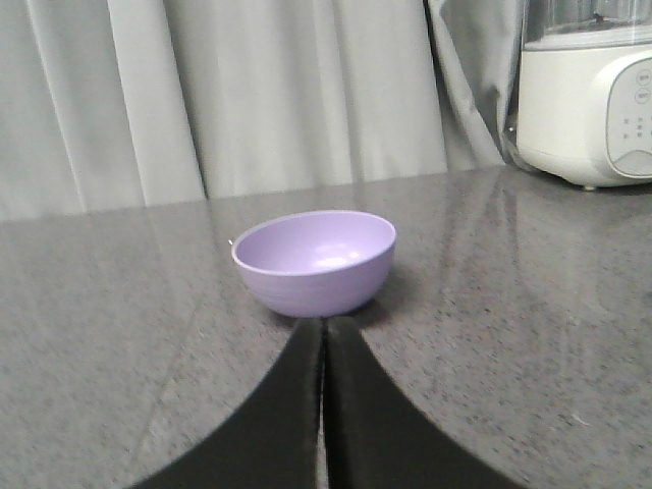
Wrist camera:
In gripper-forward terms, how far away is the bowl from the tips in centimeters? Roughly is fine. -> 32 cm
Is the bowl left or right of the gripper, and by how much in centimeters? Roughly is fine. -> 2 cm left
